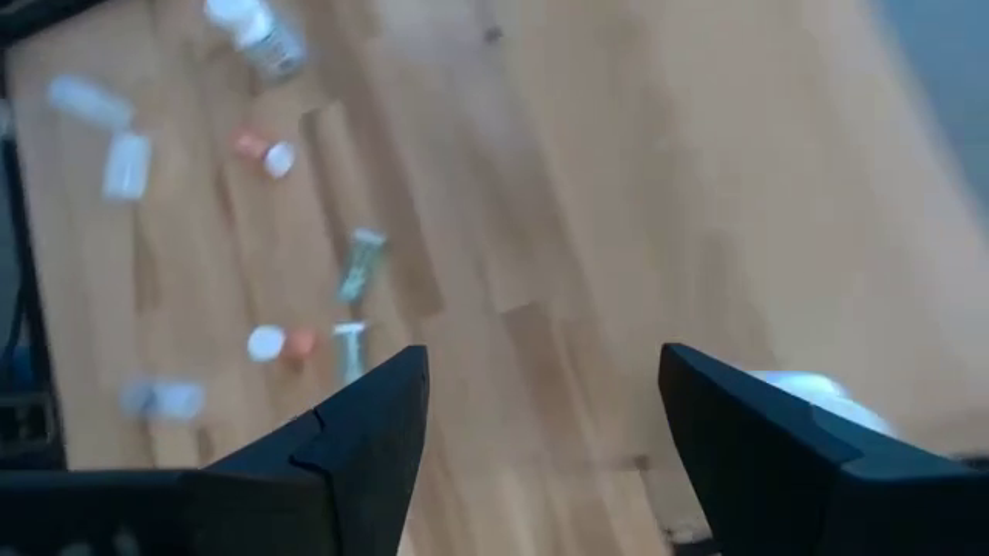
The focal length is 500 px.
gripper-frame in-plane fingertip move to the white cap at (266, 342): 230 mm to the left, 159 mm down
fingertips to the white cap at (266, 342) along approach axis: 311 mm
